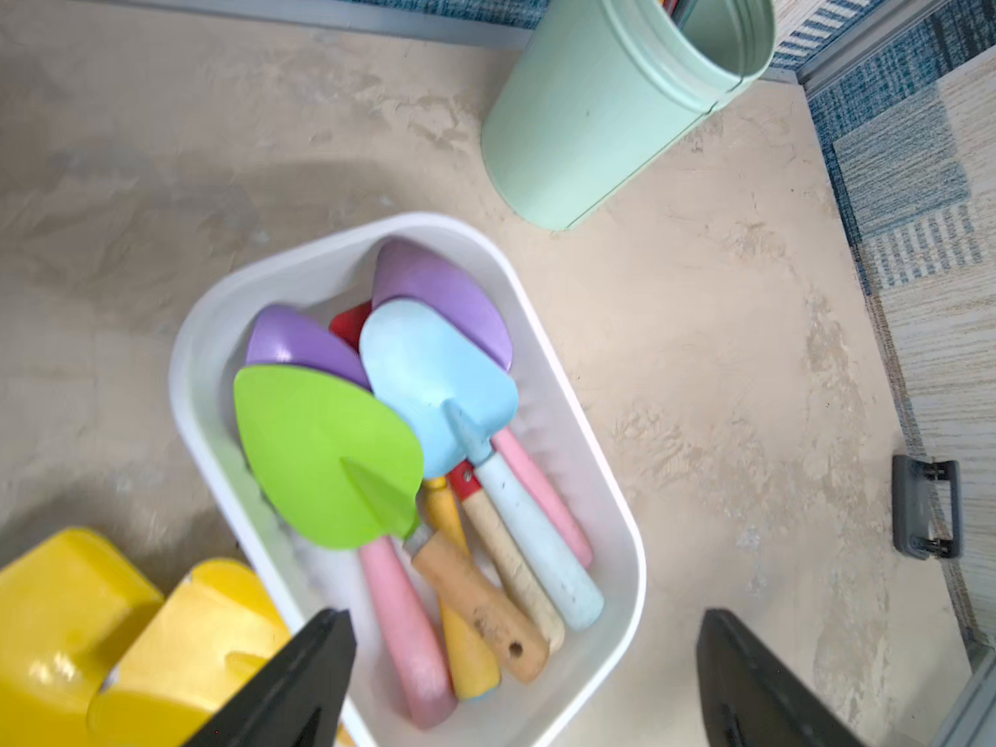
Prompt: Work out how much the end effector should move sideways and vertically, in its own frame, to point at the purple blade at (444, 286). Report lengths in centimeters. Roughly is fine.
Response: 4 left; 3 up

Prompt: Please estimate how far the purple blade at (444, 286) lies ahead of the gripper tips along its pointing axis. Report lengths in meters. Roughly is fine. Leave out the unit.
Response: 0.16

